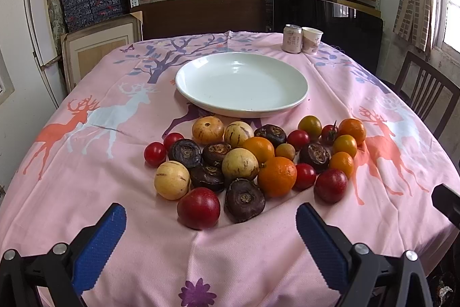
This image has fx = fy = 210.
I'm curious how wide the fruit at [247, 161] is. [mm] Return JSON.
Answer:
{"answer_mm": 39}
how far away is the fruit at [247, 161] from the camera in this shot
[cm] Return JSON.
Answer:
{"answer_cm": 21.4}
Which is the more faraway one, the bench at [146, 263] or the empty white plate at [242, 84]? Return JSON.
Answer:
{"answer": "empty white plate"}
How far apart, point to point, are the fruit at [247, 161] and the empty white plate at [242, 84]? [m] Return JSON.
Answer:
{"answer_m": 0.242}
